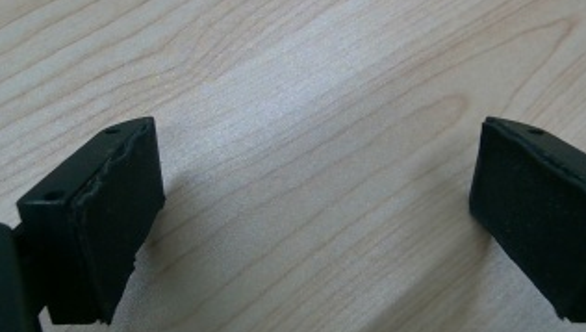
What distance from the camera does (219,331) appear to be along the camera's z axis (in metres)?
0.094

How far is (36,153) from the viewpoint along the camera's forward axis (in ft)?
0.356

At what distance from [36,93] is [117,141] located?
56 millimetres

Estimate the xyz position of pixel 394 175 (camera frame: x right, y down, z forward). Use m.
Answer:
(0.027, 0.002, 0.108)

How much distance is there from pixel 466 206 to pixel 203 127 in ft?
0.242

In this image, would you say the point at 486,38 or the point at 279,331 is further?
the point at 486,38

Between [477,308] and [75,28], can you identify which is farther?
[75,28]

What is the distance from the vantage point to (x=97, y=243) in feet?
0.221

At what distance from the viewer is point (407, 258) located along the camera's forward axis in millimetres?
100

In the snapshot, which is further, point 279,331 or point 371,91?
point 371,91

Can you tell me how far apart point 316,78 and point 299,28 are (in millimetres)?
19

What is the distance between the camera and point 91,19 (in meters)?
0.125

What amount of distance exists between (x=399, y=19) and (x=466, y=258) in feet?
0.247

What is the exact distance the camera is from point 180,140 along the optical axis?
4.36 inches

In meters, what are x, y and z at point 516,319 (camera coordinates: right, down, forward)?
(0.052, 0.036, 0.095)

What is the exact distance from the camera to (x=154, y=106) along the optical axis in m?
0.114

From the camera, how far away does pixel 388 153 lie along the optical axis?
110 mm

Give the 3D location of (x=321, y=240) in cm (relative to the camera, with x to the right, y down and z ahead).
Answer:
(0.7, 1.8, 10.1)

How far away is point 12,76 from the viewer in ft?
0.385
